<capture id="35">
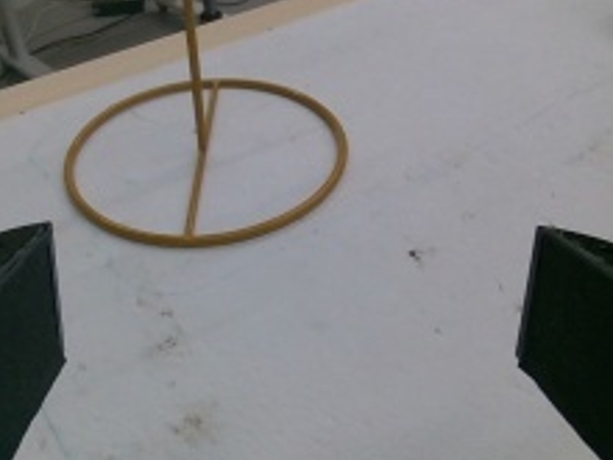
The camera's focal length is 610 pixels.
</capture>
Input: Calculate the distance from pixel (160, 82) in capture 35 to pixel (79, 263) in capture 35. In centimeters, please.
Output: Looks like 18.2 centimeters.
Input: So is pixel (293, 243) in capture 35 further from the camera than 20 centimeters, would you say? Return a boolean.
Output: True
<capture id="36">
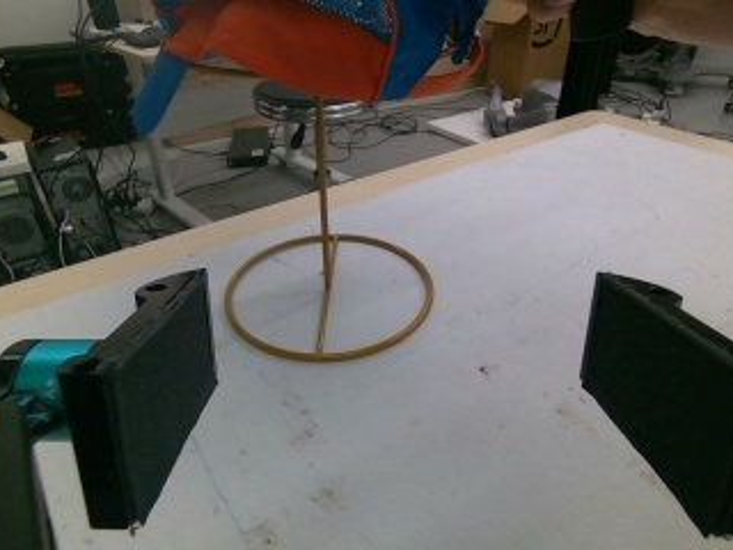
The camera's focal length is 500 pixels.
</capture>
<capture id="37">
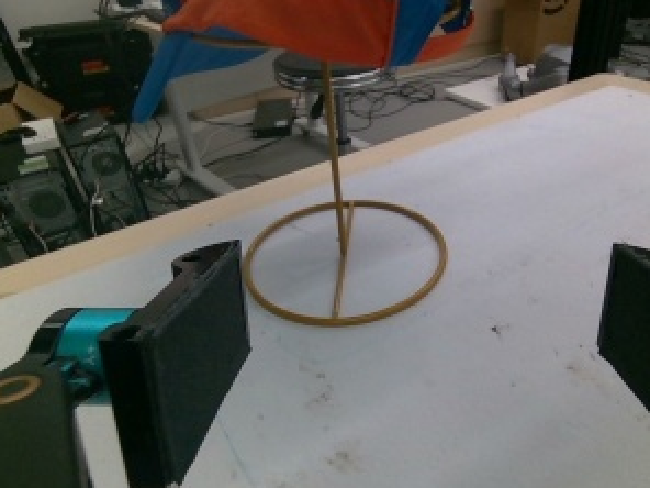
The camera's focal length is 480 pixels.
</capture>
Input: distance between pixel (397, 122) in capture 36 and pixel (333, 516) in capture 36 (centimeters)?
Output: Roughly 280.9 centimeters in a straight line.
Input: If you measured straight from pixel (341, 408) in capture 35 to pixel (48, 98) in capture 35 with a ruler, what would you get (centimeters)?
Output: Around 31.2 centimeters, point to point.
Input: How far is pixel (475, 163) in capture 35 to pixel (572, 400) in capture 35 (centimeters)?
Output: That's roughly 26.1 centimeters.
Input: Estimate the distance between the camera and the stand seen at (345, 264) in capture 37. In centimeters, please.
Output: Maybe 37.8 centimeters.
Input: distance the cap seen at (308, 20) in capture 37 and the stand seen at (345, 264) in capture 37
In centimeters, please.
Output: 19.3 centimeters
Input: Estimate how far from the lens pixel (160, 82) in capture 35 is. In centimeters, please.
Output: 41.7 centimeters from the camera.
